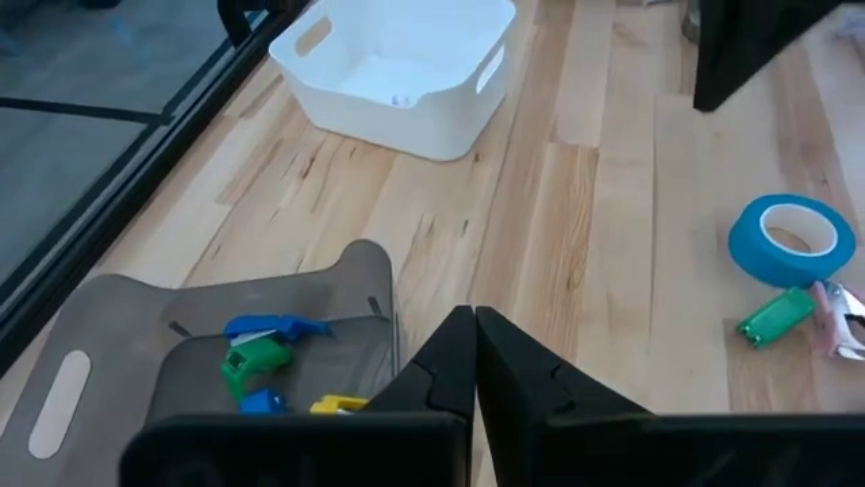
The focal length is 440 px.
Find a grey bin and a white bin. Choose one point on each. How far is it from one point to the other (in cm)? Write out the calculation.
Grey bin: at (183, 378), depth: about 30.3 cm
White bin: at (399, 68), depth: about 47.7 cm
Difference across the image: about 31.7 cm
Depth difference = 47.7 - 30.3 = 17.4 cm
Straight-line distance = sqrt(difference across the image^2 + depth difference^2) = sqrt(31.7^2 + 17.4^2) = 36.2 cm
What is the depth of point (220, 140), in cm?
45.4
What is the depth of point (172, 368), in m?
0.308
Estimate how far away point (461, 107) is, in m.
0.344
